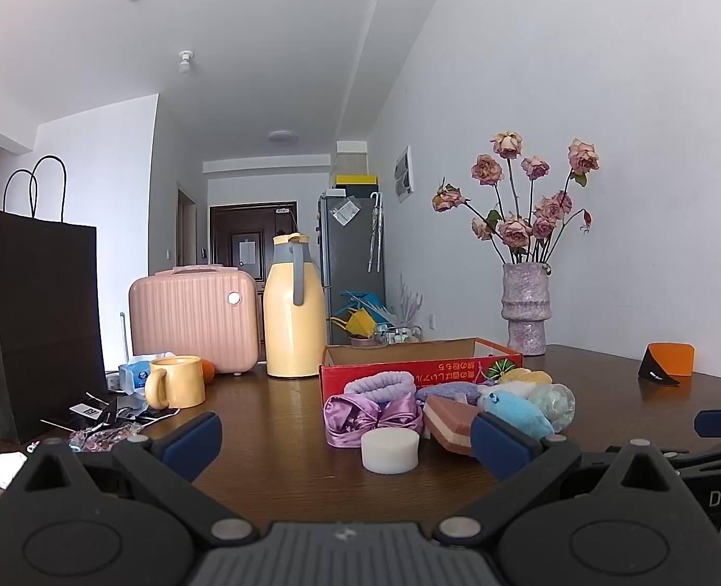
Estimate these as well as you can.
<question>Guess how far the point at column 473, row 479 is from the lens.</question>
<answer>33.4 cm.</answer>
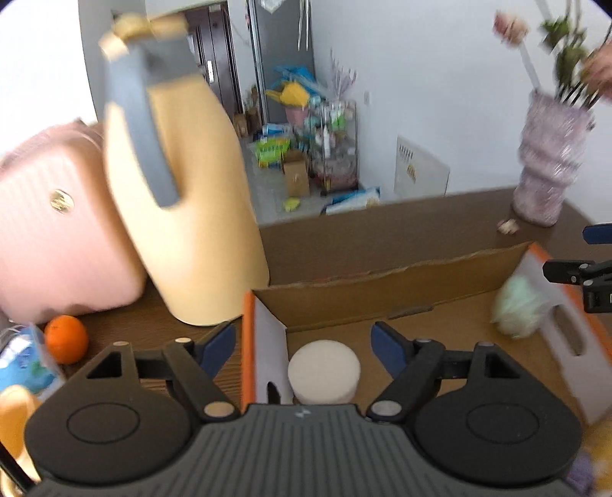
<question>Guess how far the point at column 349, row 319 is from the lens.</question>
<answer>29.6 cm.</answer>
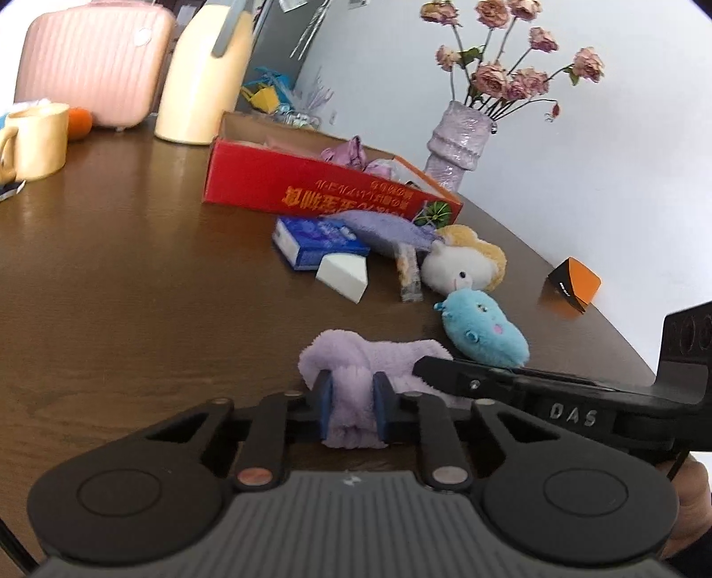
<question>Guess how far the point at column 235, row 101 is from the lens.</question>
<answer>49.4 cm.</answer>
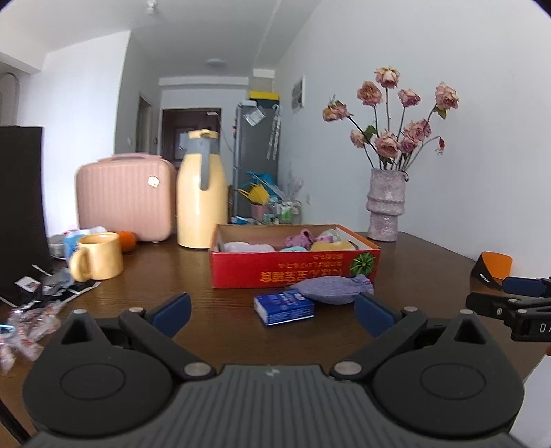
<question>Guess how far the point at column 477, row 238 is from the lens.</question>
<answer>62.4 cm.</answer>
